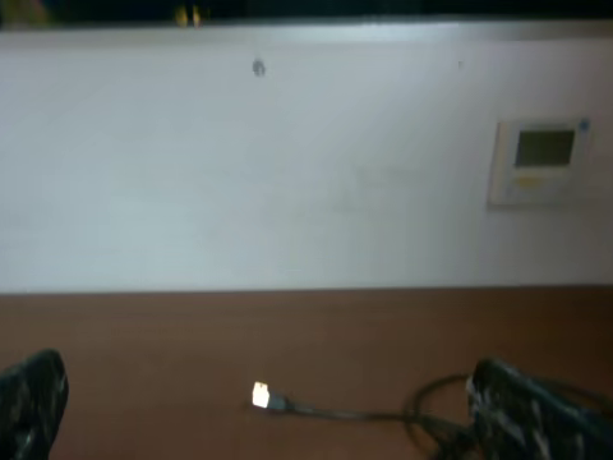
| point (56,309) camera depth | 58.3 centimeters |
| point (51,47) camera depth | 52.4 centimeters |
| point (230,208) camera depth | 61.6 centimeters |
